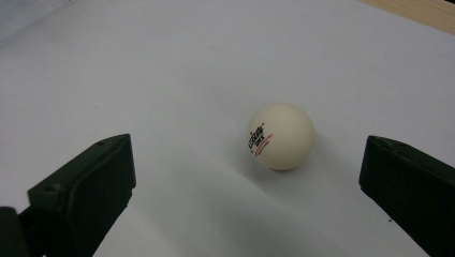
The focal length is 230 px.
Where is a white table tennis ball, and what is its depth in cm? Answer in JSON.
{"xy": [280, 137], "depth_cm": 12.2}
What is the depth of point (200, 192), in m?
0.14
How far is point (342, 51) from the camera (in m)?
0.20
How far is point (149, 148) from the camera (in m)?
0.16
